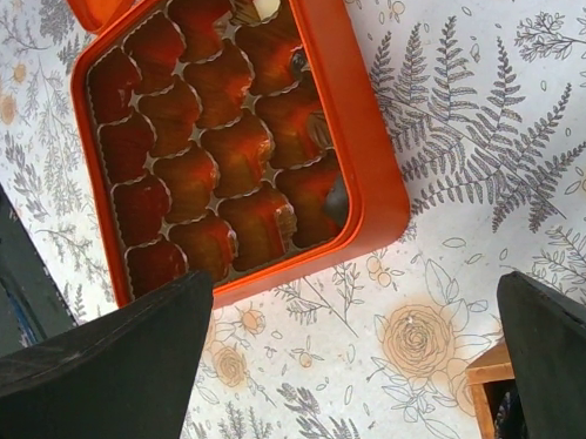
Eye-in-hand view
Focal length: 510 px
The distance of the surface at (x=206, y=350) from the surface at (x=291, y=322) is about 0.080 m.
From the lens, the surface at (x=206, y=350) is about 0.368 m away.
The direct distance between the surface at (x=79, y=9) and the surface at (x=86, y=337) works out to 0.425 m.
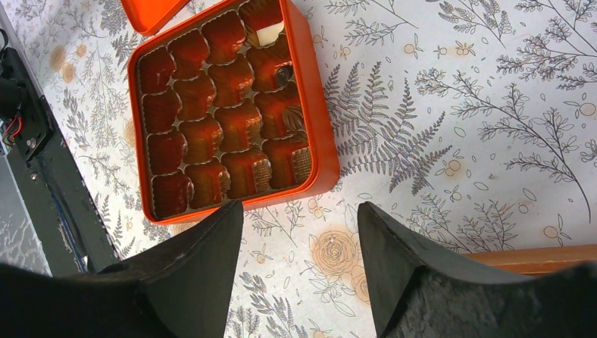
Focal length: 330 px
The distance of the surface at (x=234, y=50) from the surface at (x=113, y=209) is about 0.261 m.
From the lens, the surface at (x=131, y=152) is about 0.412 m away.
The direct distance between the surface at (x=131, y=152) and the surface at (x=99, y=17) works out to 0.212 m.
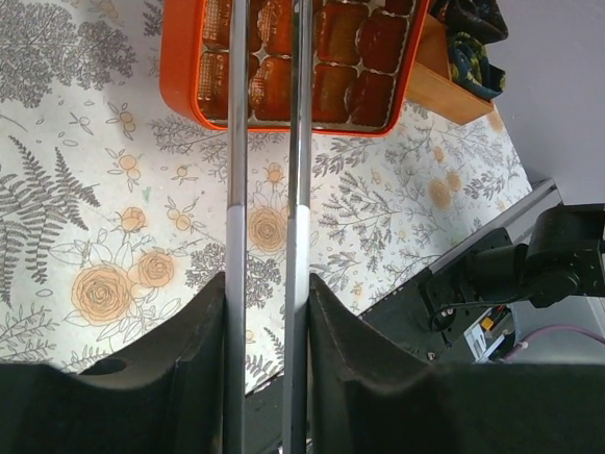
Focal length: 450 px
The distance of the surface at (x=13, y=207) from the surface at (x=570, y=143) is about 0.763 m.
From the lens, the surface at (x=585, y=72) is about 0.676 m away.
The direct distance between the surface at (x=359, y=7) and the surface at (x=76, y=352) works out to 0.308 m.
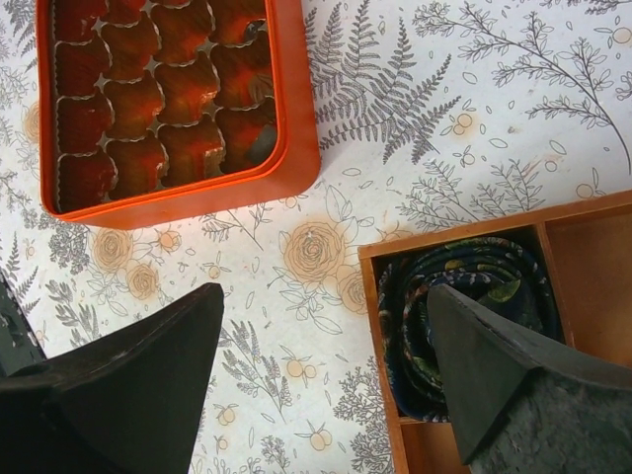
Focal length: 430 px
The distance of the surface at (x=519, y=186) from the surface at (x=455, y=69) is about 0.084 m.
From the lens, the surface at (x=519, y=186) is about 0.245 m away.
The direct distance between the surface at (x=573, y=148) and the surface at (x=554, y=274) works out to 0.089 m.
